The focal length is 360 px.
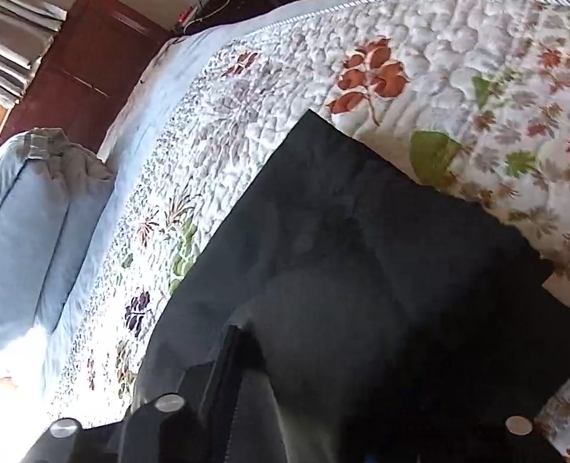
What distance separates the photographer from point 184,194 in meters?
0.464

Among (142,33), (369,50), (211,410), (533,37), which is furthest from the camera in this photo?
(142,33)

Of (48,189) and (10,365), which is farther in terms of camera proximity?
(10,365)

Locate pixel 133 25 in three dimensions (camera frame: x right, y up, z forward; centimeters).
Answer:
(-79.3, 108.7, 156.6)

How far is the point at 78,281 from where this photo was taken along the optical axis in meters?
0.979

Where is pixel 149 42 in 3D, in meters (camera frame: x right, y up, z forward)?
(-0.716, 1.001, 1.636)

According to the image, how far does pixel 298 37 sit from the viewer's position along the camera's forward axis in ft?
1.274

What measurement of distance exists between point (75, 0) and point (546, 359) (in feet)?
7.187

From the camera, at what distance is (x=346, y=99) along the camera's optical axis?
251 mm

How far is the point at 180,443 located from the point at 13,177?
1.174 metres

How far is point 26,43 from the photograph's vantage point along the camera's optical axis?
4.314 feet

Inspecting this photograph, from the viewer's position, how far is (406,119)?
198 mm

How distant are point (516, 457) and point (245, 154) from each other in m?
0.330

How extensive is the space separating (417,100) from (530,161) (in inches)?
3.40

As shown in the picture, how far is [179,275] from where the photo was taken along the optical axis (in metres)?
0.372

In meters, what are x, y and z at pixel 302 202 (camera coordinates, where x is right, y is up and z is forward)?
(0.010, 0.016, 0.203)

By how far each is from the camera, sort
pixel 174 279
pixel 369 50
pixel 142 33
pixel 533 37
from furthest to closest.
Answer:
pixel 142 33, pixel 174 279, pixel 369 50, pixel 533 37

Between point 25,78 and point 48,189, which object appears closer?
point 48,189

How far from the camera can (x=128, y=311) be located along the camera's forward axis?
19.10 inches

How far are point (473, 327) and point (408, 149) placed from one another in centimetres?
11.4

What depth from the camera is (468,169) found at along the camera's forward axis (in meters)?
0.155

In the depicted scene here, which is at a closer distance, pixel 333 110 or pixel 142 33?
pixel 333 110
